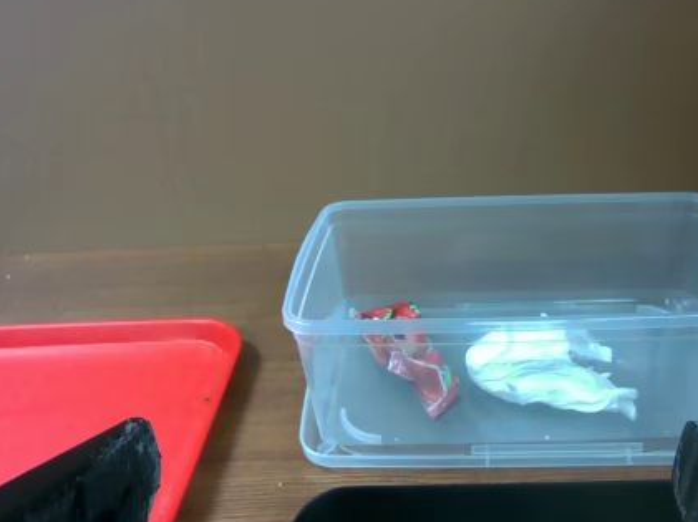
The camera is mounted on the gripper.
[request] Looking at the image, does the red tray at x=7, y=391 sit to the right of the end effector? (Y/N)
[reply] N
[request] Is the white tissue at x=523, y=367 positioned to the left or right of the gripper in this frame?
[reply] right
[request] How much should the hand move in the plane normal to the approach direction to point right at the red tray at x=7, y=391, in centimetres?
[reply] 30.6 centimetres left and 19.1 centimetres down
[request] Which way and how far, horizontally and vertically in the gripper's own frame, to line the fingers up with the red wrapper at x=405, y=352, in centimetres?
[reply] 0.7 centimetres left and 10.3 centimetres down
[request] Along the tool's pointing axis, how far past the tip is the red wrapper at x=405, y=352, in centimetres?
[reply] roughly 17.3 centimetres
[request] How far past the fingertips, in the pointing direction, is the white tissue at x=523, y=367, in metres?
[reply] roughly 0.179 metres
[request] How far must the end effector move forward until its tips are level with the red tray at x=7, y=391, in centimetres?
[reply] roughly 24.3 centimetres
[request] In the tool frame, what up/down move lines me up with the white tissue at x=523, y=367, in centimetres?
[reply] 11.7 centimetres down
